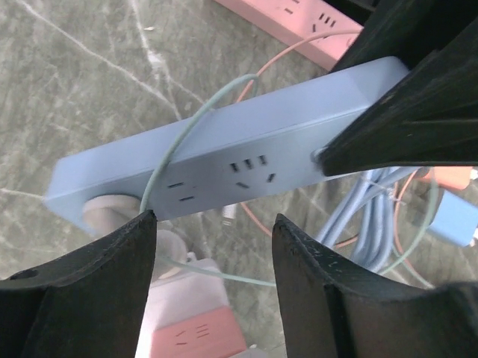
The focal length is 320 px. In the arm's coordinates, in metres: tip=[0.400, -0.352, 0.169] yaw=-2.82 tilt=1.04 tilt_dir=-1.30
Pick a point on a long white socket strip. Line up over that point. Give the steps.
Long white socket strip: at (243, 160)
Going straight down, the gripper lands at: (205, 224)
Error right in the picture ≈ 0.011 m
Error up in the picture ≈ 0.024 m
Picture right, in the arm's axes = (cos(yaw), sin(yaw)) = (cos(-2.82), sin(-2.82)) = (-0.949, -0.316)
Picture up, in the arm's axes = (-sin(yaw), cos(yaw)) = (0.316, -0.949)
Move = error right × picture right + error up × picture up = 0.011 × (-0.949, -0.316) + 0.024 × (0.316, -0.949) = (-0.003, -0.026) m
Target = tip + move = (0.400, -0.352) + (-0.003, -0.026) = (0.397, -0.378) m
Distance to move = √((-0.003)² + (-0.026)²) = 0.026 m
Lined up before the move (within 0.02 m)? 0.026 ≥ 0.02, so no
